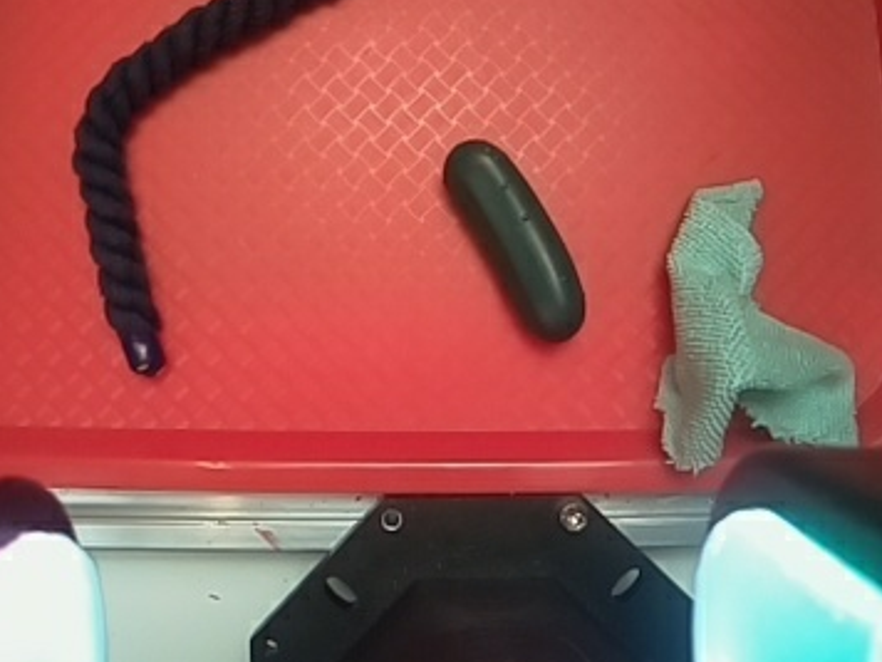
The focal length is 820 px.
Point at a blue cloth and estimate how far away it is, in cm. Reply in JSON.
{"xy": [744, 335], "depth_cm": 25.5}
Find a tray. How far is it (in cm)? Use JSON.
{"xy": [360, 447], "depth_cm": 28.1}
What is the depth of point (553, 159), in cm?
29.7
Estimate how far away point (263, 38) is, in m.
0.304
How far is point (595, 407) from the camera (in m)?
0.288
